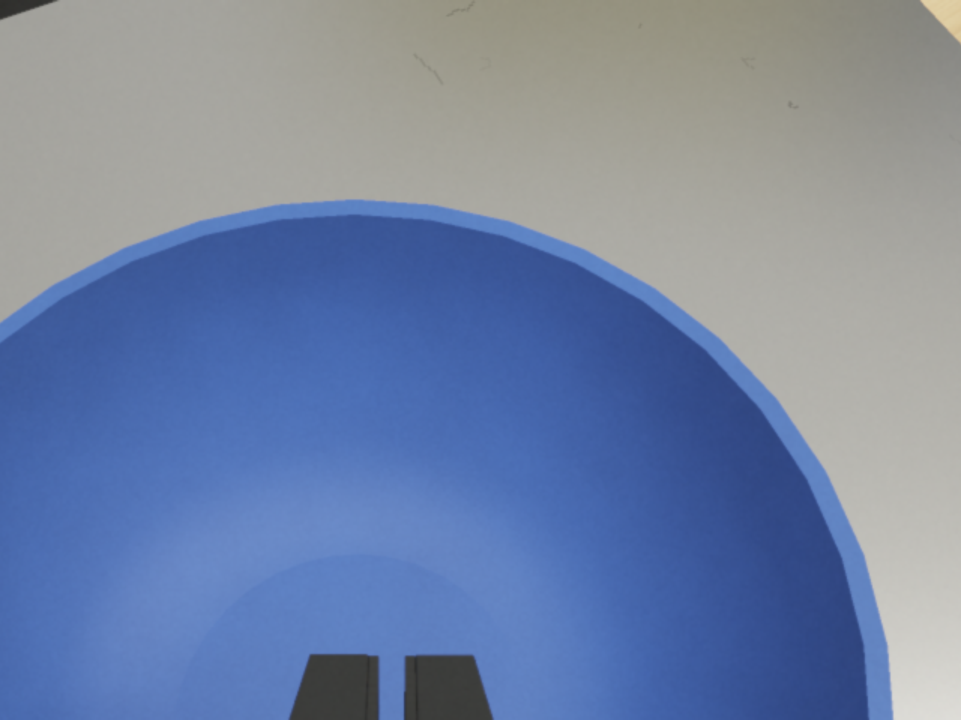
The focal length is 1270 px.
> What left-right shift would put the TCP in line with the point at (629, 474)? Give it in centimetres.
Right 3.8 centimetres.
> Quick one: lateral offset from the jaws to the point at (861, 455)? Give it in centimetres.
Right 8.3 centimetres.
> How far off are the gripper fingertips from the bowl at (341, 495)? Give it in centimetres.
Around 7.9 centimetres.
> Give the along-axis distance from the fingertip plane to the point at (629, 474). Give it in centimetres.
Around 6.3 centimetres.
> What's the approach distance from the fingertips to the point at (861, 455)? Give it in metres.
Around 0.086 metres.
